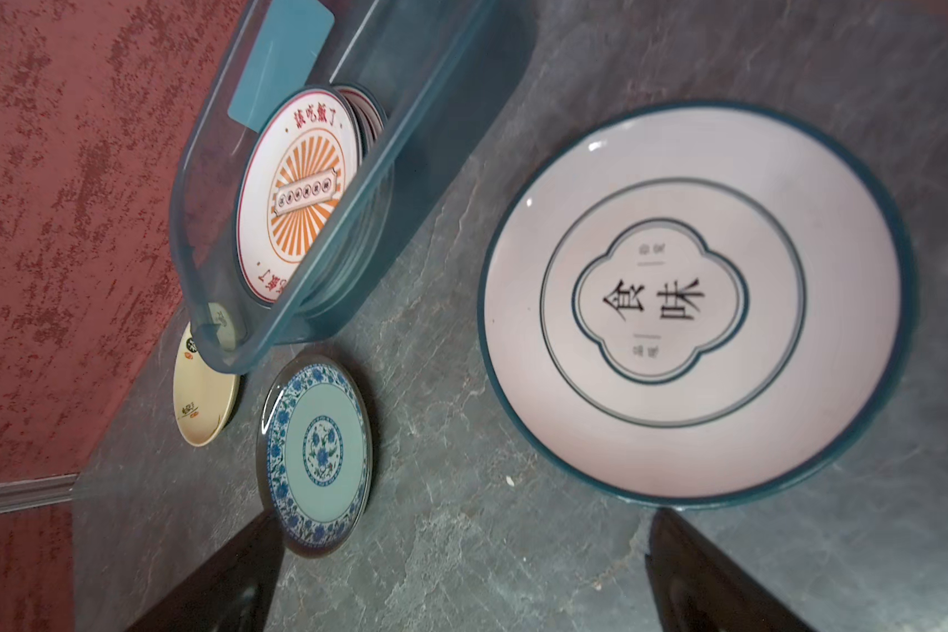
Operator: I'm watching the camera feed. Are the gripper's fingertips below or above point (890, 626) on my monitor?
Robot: above
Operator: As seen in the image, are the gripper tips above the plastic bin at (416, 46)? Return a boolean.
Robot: false
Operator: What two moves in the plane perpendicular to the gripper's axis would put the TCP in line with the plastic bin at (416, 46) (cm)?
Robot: left by 3.2 cm, up by 14.0 cm
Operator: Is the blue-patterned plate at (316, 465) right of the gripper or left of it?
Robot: left
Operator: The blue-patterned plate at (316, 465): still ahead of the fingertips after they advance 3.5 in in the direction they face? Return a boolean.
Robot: true
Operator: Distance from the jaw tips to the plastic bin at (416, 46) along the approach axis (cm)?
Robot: approximately 32.0 cm
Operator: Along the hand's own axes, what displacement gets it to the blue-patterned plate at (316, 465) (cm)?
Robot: left by 12.0 cm, down by 16.0 cm, forward by 17.4 cm
